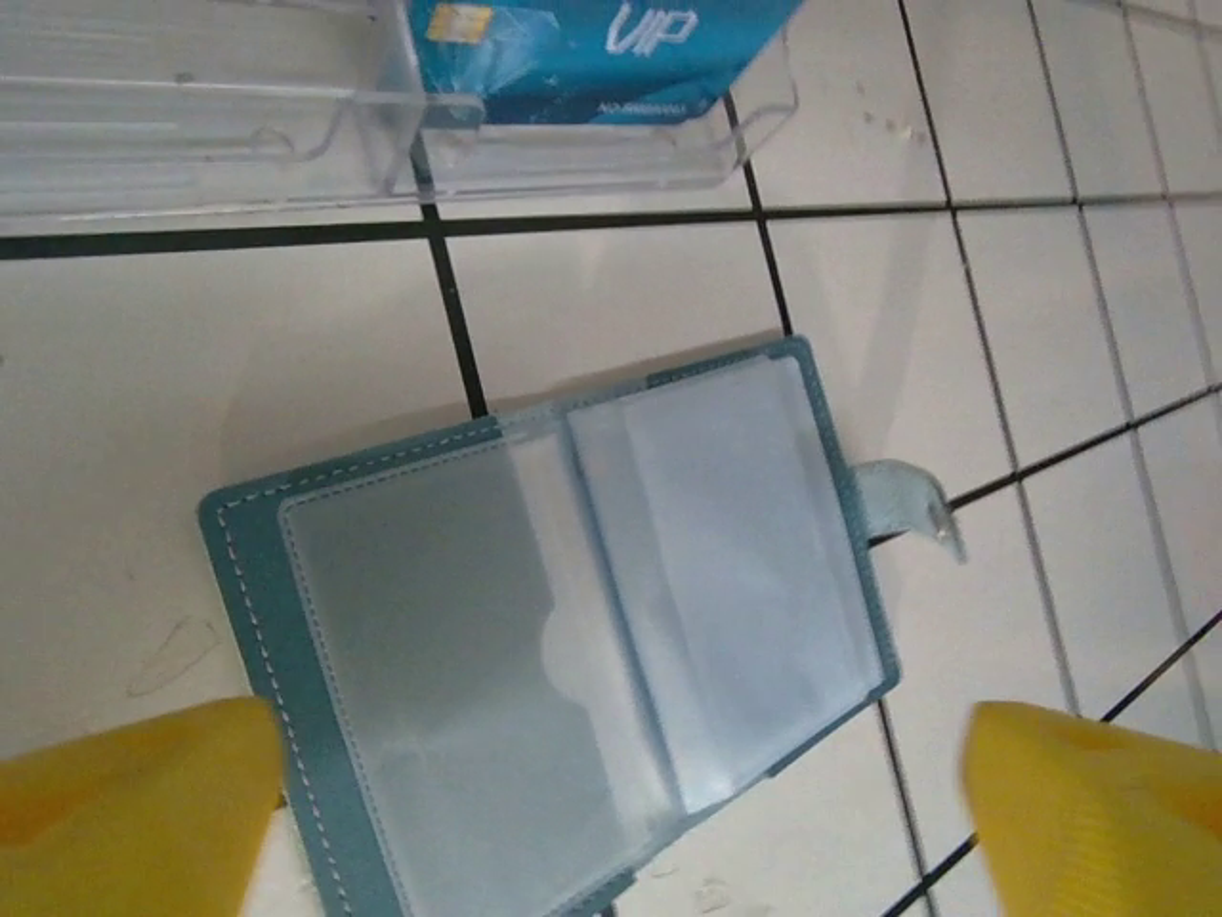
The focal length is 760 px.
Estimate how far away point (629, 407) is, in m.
0.168
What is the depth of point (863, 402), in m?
0.229
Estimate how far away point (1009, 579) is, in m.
0.259
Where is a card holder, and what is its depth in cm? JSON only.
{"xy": [571, 652], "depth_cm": 15.6}
